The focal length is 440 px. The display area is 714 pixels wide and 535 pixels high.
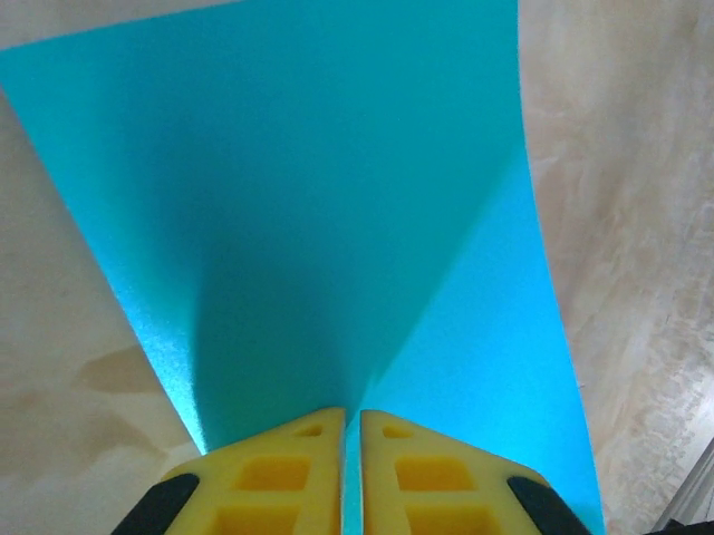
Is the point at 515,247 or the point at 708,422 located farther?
the point at 708,422

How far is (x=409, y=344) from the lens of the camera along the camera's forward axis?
4.03 inches

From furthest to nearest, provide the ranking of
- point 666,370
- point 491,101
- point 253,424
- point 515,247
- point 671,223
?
point 666,370 → point 671,223 → point 515,247 → point 491,101 → point 253,424

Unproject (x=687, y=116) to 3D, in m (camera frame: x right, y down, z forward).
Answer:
(0.154, -0.071, 0.198)

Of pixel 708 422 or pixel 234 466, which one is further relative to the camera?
pixel 708 422

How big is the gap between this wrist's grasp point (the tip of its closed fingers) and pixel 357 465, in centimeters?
1.1

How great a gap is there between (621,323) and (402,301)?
15.6 cm

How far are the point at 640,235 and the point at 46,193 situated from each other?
217 mm

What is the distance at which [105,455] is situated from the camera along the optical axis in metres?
0.066

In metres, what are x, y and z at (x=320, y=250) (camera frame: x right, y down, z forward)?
(-0.005, -0.004, 0.081)

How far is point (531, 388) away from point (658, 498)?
0.323 meters

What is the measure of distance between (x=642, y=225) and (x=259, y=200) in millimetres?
186

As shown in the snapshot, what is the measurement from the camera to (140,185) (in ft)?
0.194

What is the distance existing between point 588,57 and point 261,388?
0.132 metres

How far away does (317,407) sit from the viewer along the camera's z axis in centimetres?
8.9

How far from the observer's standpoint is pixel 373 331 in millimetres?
94

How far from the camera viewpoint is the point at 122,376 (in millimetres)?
65

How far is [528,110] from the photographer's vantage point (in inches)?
4.57

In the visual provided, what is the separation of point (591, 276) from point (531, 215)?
0.061 m

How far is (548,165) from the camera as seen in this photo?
12.8cm

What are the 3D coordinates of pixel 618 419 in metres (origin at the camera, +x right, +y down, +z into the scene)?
(0.145, 0.080, 0.234)

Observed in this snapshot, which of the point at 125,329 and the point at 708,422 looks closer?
the point at 125,329

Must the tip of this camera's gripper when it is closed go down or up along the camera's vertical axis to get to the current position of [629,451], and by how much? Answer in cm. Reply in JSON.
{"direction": "down", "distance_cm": 7.6}

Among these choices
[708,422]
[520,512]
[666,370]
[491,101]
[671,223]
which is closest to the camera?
[520,512]

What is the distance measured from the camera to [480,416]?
12.8 cm

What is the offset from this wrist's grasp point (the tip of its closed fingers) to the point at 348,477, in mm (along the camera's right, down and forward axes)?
(-1, 13, 5)

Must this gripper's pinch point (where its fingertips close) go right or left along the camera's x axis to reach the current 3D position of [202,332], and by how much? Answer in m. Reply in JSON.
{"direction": "left", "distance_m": 0.024}
